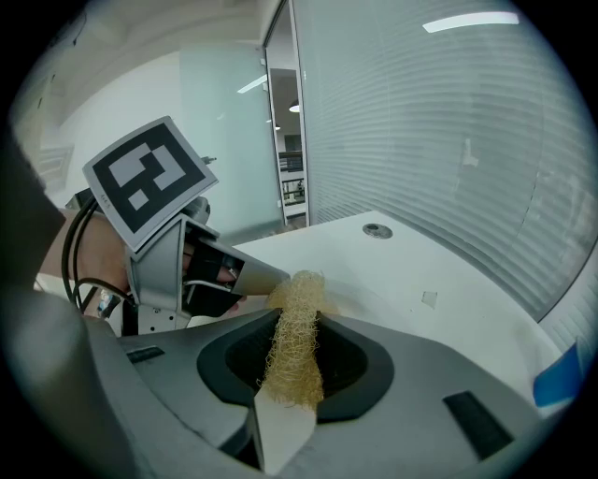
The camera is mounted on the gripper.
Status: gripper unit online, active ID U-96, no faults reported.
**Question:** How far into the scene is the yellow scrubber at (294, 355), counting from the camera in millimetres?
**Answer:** 77 millimetres

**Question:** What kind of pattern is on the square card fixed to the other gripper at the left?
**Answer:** Black-and-white blocky fiducial marker

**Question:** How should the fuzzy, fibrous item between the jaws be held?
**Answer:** Grip it gently but firmly around the middle so the loose fibres don't get squashed or pulled out.

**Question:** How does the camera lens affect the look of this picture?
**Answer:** Wide fisheye distortion with dark corners

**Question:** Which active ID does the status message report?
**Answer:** The status message reports the active ID as U-96.

